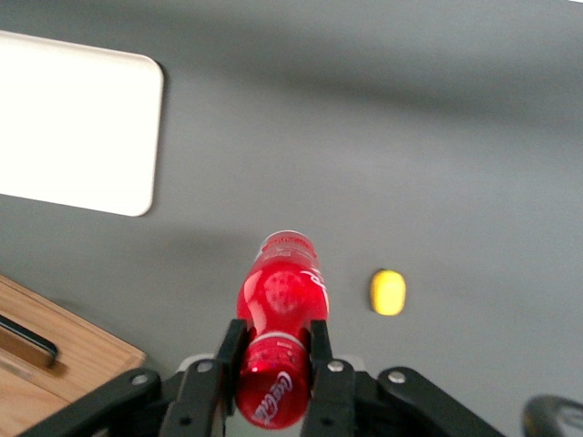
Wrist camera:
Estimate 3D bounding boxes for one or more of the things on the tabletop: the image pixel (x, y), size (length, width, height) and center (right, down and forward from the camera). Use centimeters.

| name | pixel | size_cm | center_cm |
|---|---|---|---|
| yellow cylindrical object | [388, 290] | [7.5, 6.0, 4.3] | [16.4, 12.5, 59.9] |

